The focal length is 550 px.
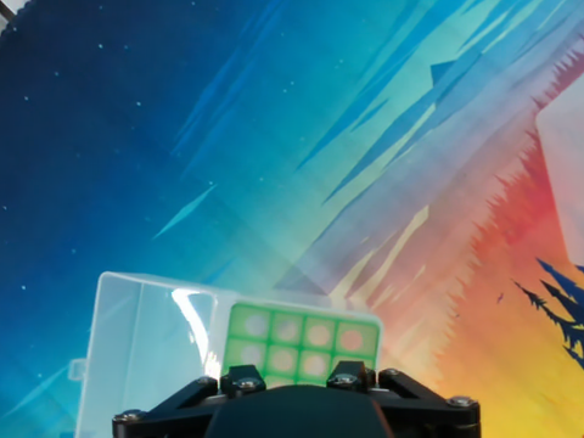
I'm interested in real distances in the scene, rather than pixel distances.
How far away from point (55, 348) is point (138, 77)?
0.23 meters

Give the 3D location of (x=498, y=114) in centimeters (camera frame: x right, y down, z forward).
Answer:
(16.1, -8.1, 42.9)

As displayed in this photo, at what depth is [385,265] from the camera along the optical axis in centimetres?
43.2

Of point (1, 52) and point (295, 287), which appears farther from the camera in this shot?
point (1, 52)

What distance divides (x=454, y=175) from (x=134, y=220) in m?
0.26

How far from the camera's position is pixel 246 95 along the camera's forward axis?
1.479ft

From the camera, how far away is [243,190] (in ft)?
1.47

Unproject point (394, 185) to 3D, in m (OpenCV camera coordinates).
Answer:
(0.082, -0.027, 0.435)

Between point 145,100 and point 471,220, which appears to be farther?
point 145,100

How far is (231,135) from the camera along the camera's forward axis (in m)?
0.45

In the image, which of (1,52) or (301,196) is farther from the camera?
(1,52)

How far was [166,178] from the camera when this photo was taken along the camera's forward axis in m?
0.45

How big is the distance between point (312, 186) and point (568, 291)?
21.3cm

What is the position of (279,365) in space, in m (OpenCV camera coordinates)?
(-0.007, 0.081, 0.303)

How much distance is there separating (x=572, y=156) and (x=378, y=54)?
166 millimetres

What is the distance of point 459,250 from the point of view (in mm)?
427

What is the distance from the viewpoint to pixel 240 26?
45.4 cm

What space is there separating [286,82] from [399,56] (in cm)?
9.2

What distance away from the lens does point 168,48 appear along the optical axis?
18.09 inches

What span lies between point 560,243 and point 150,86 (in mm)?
350

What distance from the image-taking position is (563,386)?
41.4cm
